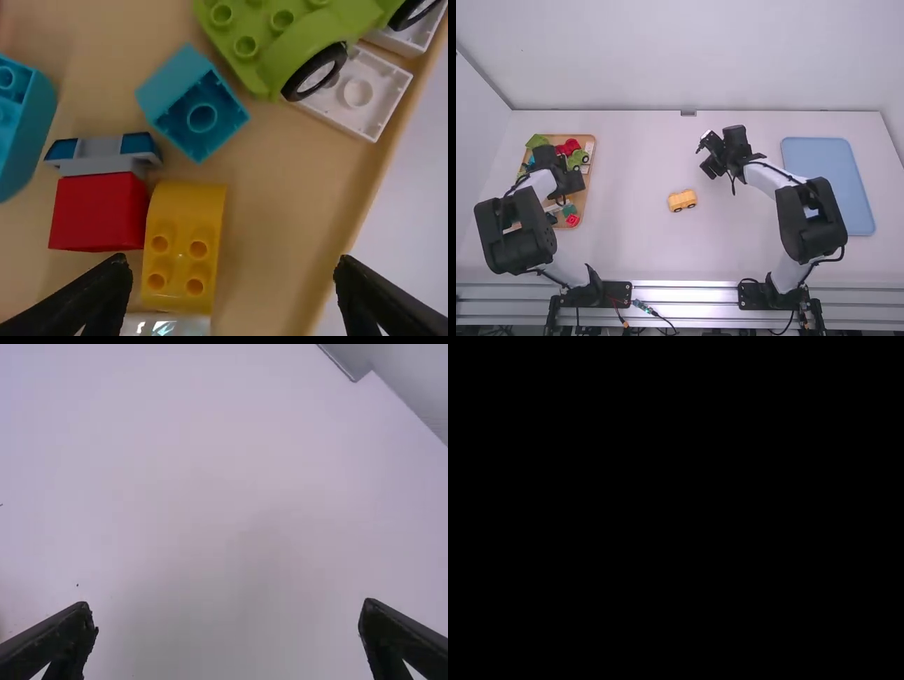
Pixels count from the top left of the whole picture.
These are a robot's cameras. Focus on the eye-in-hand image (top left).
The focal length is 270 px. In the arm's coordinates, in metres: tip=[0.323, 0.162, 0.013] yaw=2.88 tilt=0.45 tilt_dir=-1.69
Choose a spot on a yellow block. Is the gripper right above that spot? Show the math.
Yellow block: at (183, 259)
Where the gripper would land: (236, 239)
Gap right in the image ≈ -0.022 m
Gap up in the image ≈ -0.004 m
Image right, in the arm's axes = (cos(yaw), sin(yaw)) = (cos(2.88), sin(2.88)) = (-0.966, 0.259)
Image up, in the arm's axes = (-sin(yaw), cos(yaw)) = (-0.259, -0.966)
Move = gap right * image right + gap up * image up = -0.022 * (-0.966, 0.259) + (-0.004) * (-0.259, -0.966) = (0.022, -0.002) m
Goal = tip + move = (0.323, 0.162) + (0.022, -0.002) = (0.345, 0.160) m
Length of the move = sqrt(0.022^2 + (-0.002)^2) = 0.022 m
Lined up (within 0.02 m)? 0.022 >= 0.02, so no
